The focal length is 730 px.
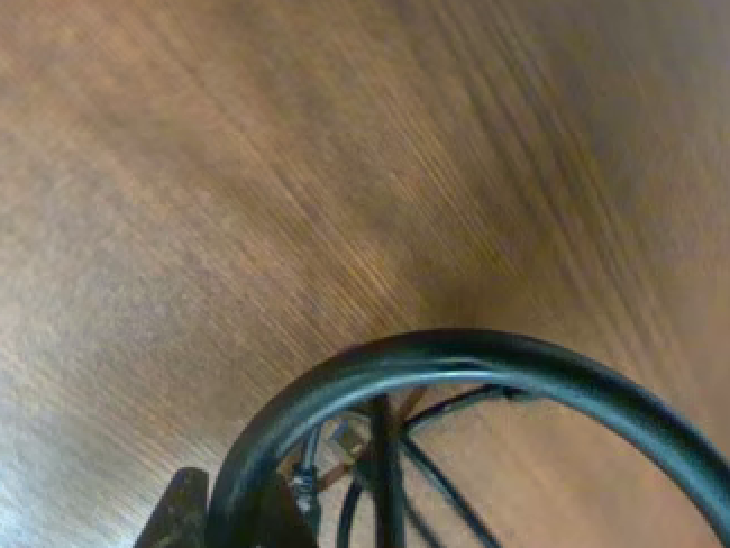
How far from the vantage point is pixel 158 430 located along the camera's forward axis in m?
0.250

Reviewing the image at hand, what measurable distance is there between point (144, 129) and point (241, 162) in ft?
0.113

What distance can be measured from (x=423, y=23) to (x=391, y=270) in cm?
9.0

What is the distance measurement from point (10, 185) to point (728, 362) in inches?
15.27

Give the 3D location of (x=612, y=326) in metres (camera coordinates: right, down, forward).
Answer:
(0.114, 0.024, 0.367)

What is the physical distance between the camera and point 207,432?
262 millimetres

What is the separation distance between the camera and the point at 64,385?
8.86 inches

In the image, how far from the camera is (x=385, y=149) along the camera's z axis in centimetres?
26.1

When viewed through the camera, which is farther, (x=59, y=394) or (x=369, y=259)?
(x=369, y=259)

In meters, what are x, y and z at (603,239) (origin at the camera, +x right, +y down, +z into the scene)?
(0.102, -0.016, 0.342)

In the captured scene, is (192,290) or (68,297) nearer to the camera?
(68,297)

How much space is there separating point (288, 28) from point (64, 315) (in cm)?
11.4

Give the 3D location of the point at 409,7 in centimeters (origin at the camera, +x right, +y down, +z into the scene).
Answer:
(1.4, -8.9, 24.6)

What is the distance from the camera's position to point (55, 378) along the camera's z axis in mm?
223

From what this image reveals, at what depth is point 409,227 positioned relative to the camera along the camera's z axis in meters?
0.280

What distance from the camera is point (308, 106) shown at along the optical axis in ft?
0.782

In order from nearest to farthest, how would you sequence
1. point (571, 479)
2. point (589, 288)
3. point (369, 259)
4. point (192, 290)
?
point (192, 290) < point (369, 259) < point (589, 288) < point (571, 479)

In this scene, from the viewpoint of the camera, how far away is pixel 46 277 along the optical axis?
210 mm

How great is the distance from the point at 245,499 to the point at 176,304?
0.534 feet

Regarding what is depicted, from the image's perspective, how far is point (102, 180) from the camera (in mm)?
209

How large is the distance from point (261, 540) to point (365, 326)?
212 mm

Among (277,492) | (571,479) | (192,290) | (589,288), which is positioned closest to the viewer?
(277,492)
